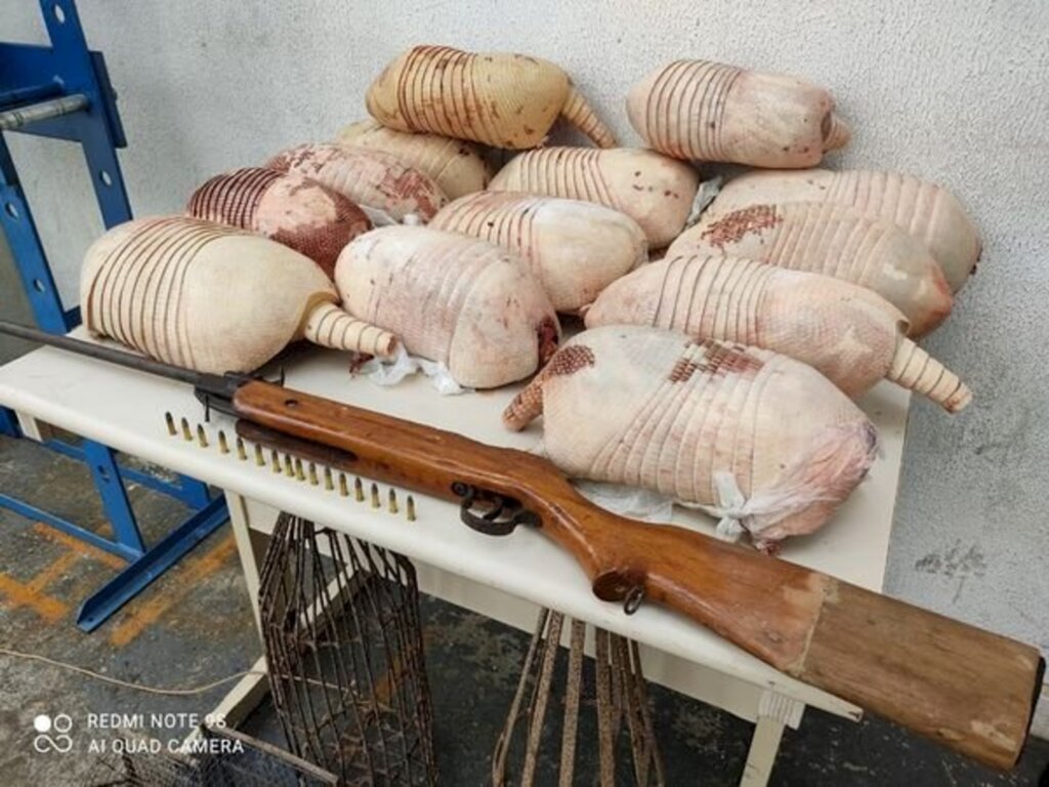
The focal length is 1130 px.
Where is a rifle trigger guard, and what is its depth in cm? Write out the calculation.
Position in the image: (494, 512)
Opposite edges: (452, 491), (537, 525)
Apparent span = √((537 − 452)² + (525 − 491)²) = 92 px
Actual span ≈ 7.9 cm
Depth = focal length × actual span / apparent span = 1130 × 7.9 / 92 = 97.0 cm
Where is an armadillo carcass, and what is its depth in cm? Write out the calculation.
Position in the image: (782, 321)
Opposite edges: (612, 283), (970, 394)
Apparent span = √((970 − 612)² + (394 − 283)²) = 375 px
Actual span ≈ 35.0 cm
Depth = focal length × actual span / apparent span = 1130 × 35.0 / 375 = 105.5 cm
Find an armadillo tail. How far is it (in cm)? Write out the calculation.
Position in the image: (347, 333)
Opposite edges: (306, 319), (395, 347)
Apparent span = √((395 − 306)² + (347 − 319)²) = 93 px
Actual span ≈ 9.6 cm
Depth = focal length × actual span / apparent span = 1130 × 9.6 / 93 = 116.6 cm
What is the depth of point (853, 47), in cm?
126.2
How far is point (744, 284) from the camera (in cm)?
107.5
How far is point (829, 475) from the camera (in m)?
0.925
